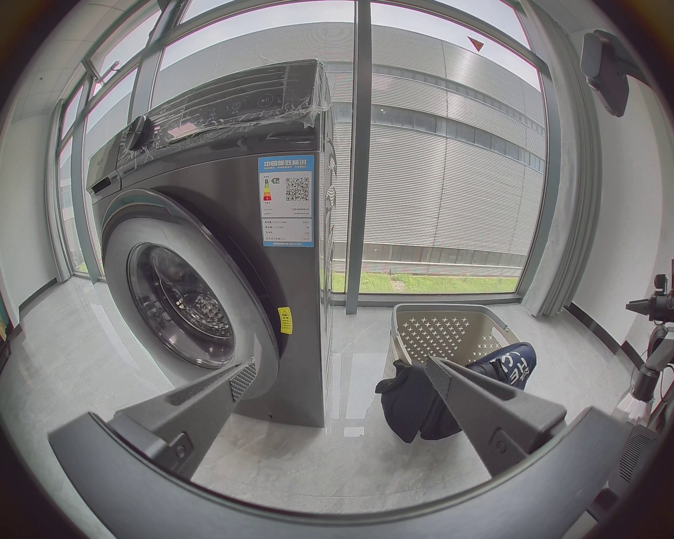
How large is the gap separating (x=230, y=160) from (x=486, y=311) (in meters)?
0.776

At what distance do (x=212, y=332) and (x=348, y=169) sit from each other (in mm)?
861

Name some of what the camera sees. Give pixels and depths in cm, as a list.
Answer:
- basket (449,330): 57.0 cm

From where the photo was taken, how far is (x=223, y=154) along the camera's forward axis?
0.177m

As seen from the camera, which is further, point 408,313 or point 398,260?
point 398,260

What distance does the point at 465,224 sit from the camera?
3.241ft

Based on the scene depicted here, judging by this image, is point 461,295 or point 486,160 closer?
point 486,160

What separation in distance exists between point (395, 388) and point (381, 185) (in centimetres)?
91.9

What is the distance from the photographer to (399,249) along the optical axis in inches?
41.98

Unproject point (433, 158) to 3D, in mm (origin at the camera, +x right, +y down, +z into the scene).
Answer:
(533, -611, 838)

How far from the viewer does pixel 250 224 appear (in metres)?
0.215

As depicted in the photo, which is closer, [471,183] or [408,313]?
[408,313]

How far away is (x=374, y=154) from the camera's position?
0.849m

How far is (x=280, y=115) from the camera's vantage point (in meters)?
0.154

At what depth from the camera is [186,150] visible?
0.170 m

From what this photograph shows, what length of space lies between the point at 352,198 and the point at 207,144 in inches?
27.14

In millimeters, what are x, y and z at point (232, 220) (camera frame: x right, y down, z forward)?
(-134, -63, 213)

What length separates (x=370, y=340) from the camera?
86.1 centimetres
